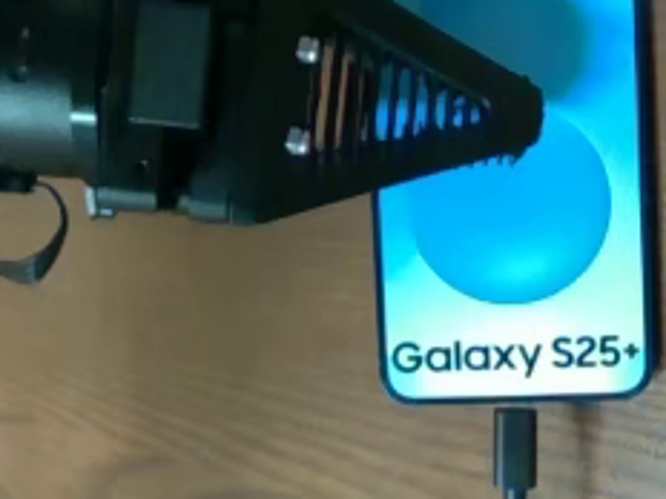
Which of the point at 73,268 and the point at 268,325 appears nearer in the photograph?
the point at 268,325

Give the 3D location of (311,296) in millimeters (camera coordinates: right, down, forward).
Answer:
(-8, 18, 365)

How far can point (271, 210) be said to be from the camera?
223 mm

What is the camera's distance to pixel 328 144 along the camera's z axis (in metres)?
0.225

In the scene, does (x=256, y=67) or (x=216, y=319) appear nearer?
(x=256, y=67)

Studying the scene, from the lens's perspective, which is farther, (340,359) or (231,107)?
(340,359)

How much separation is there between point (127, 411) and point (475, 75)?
31.5 cm

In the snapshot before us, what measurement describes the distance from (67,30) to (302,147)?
0.198 feet

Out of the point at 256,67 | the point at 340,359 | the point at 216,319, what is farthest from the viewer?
the point at 216,319

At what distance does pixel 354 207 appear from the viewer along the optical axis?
0.343m

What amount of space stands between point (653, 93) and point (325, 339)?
0.534 feet

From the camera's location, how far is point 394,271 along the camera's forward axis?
27.5cm

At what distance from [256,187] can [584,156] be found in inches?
3.67

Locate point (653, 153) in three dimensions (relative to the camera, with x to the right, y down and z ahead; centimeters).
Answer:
(8.8, -2.6, 25.0)

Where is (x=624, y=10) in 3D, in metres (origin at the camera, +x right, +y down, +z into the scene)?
(0.078, -0.064, 0.245)

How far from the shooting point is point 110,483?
1.648ft

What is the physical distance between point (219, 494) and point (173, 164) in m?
0.245

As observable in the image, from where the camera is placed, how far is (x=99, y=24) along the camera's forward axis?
21.8cm

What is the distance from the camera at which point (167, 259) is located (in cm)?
44.0

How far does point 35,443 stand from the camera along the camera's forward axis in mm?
567

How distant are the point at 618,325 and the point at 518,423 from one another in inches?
1.75

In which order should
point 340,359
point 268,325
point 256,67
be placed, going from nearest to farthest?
point 256,67 → point 340,359 → point 268,325

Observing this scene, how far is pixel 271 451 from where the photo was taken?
1.287 feet
